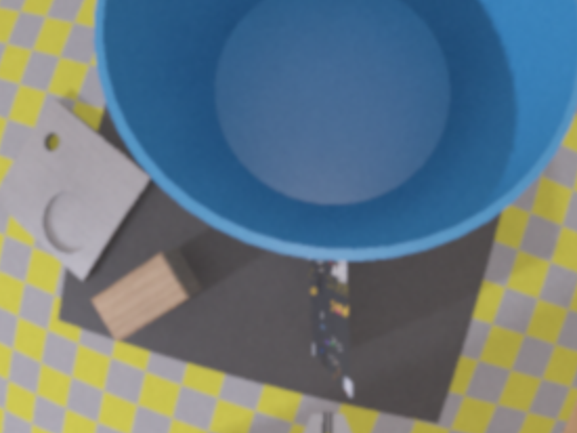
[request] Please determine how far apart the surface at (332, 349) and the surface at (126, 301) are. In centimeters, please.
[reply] Roughly 13.1 cm.
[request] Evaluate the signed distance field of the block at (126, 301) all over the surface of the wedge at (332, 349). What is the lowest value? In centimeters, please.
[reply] Roughly 7.4 cm.
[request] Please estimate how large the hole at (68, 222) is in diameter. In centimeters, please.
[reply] Roughly 4.4 cm.
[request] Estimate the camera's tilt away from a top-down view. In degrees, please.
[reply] Roughly 3 degrees.
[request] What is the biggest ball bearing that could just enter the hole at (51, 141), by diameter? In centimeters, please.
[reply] Roughly 1.4 cm.
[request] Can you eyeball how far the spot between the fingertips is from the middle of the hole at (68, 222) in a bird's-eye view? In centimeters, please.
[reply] Roughly 18.3 cm.
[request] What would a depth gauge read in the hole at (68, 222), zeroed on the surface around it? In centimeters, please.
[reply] Roughly 0.4 cm.
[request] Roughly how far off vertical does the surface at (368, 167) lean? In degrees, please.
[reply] Roughly 90 degrees.
